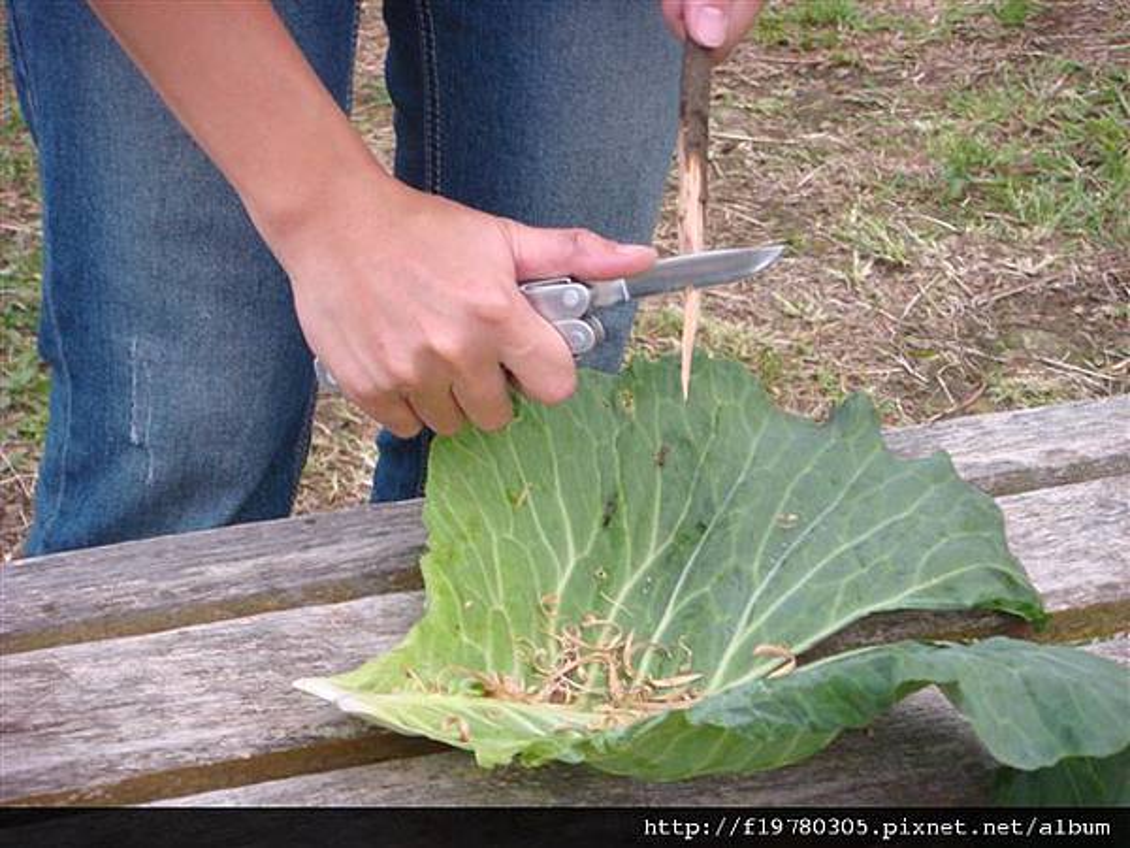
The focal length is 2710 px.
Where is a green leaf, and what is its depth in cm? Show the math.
Pixel: (707, 592)
Endpoints: (300, 683), (1125, 677)
Apparent size = √((1125 - 300)² + (683 - 677)²) = 825 px
Real size ≈ 32.0 cm
Depth = focal length × real size / apparent size = 2710 × 32.0 / 825 = 105.1 cm
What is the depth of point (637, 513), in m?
1.076
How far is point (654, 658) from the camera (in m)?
1.043
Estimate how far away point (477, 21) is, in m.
1.202
